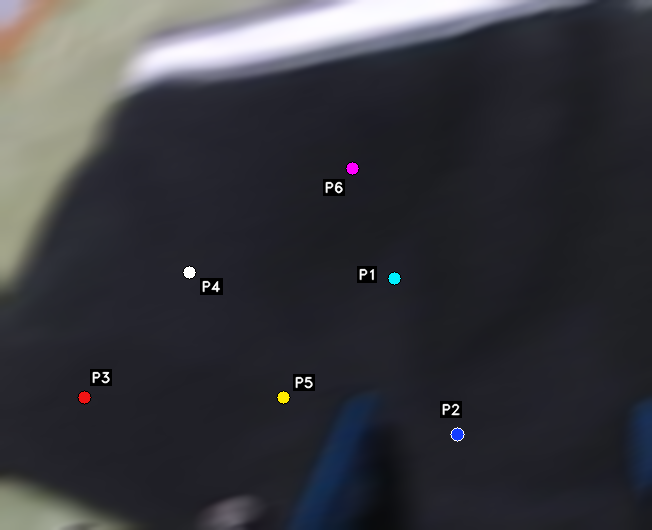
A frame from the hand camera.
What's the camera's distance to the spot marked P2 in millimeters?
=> 125 millimetres
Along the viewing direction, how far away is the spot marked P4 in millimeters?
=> 201 millimetres
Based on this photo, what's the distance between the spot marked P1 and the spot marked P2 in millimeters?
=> 48 millimetres
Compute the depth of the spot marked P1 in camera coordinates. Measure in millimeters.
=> 157 millimetres
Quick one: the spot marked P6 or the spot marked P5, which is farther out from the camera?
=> The spot marked P6
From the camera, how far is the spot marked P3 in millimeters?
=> 186 millimetres
